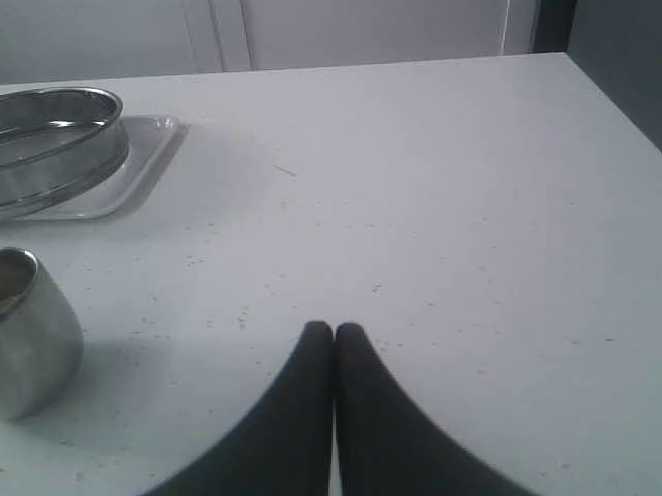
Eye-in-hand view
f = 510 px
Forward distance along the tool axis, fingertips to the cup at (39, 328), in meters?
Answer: The cup at (39, 328) is 0.144 m ahead.
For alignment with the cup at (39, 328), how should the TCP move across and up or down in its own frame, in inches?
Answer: Move 6.1 in to the left and 3.1 in down.
